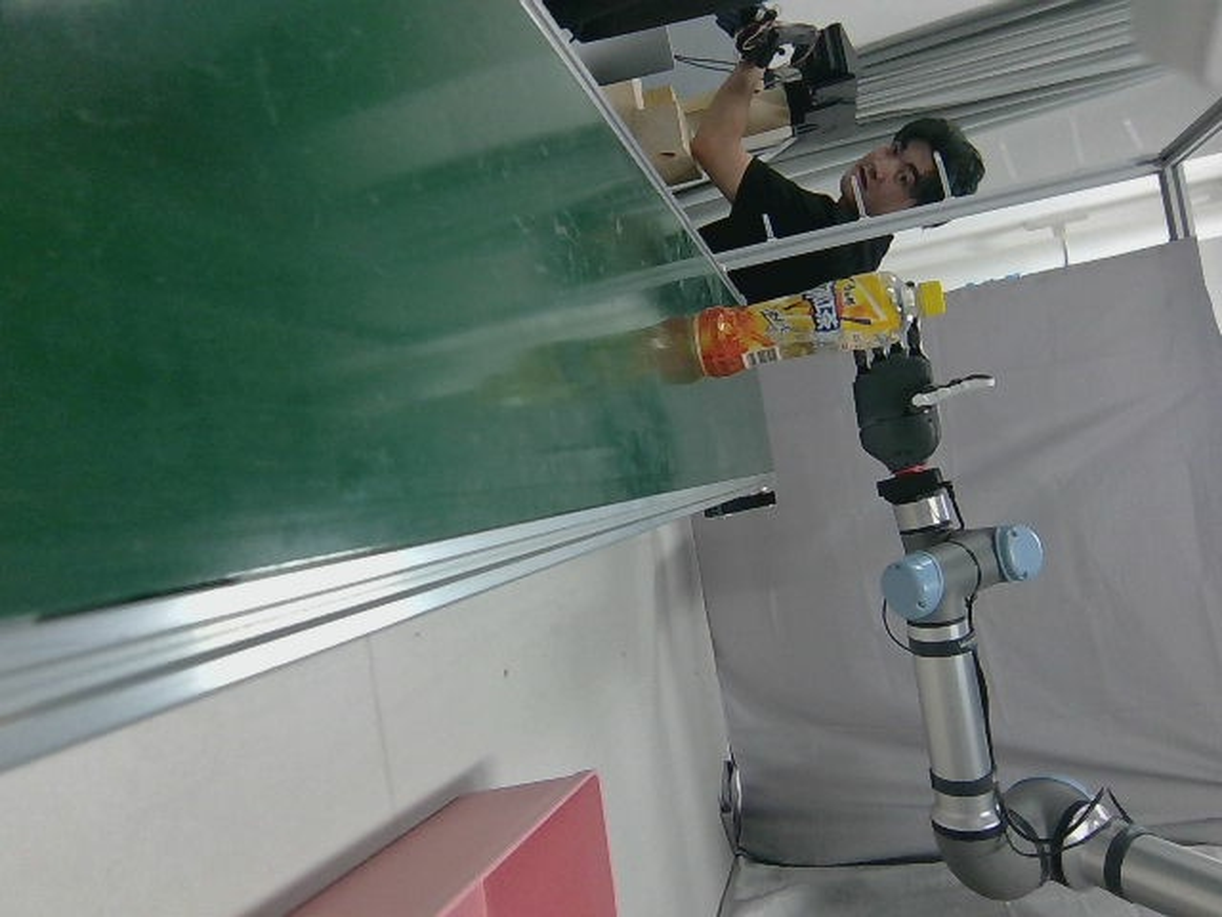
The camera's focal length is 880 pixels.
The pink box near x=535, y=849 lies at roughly 65.0 centimetres from the camera.
